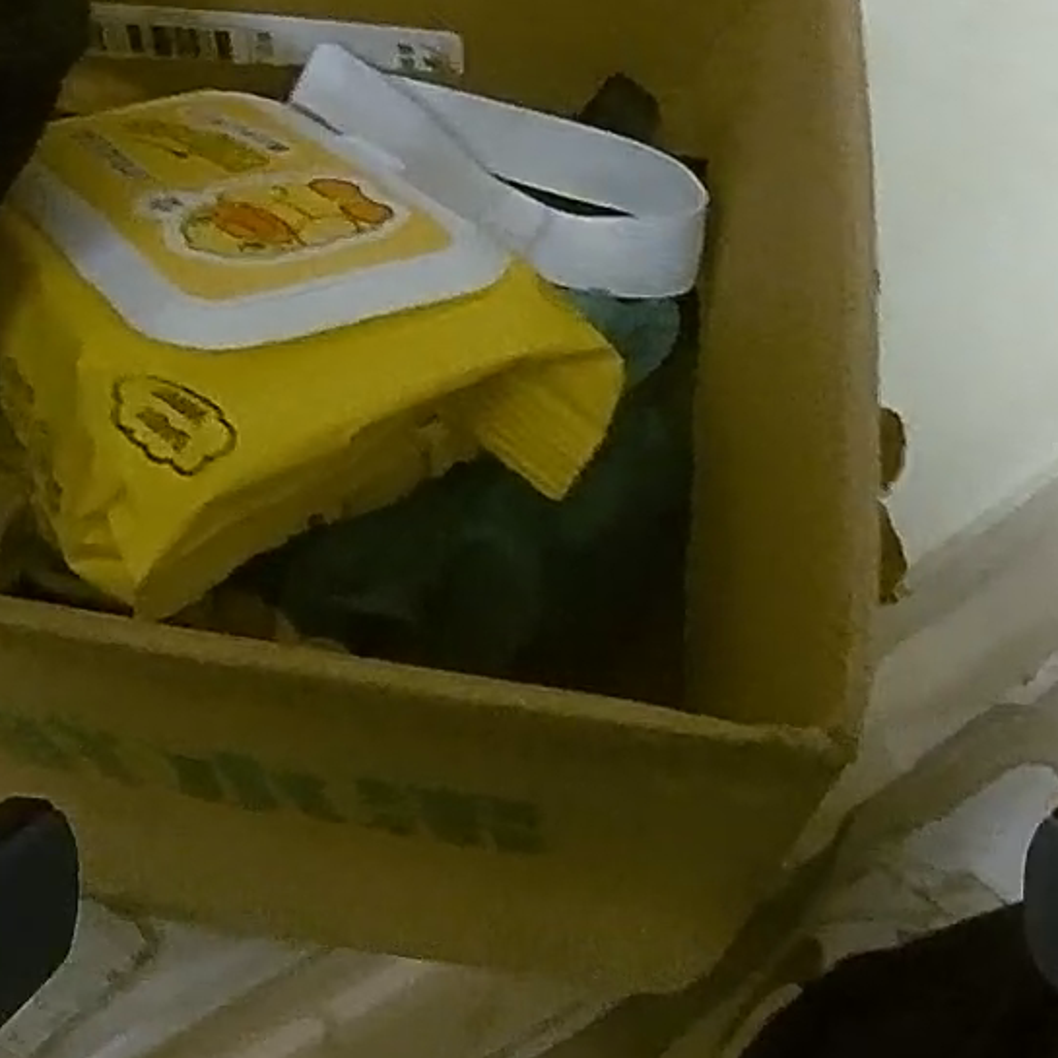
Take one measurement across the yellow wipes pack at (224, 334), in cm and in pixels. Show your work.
Actual span ~ 8.0 cm
Edges: (1, 401), (505, 250)
Span in pixels = sqrt((505 - 1)**2 + (401 - 250)**2) = 526 px
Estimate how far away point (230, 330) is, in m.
0.195
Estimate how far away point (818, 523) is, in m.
0.182
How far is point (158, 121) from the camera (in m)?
0.252
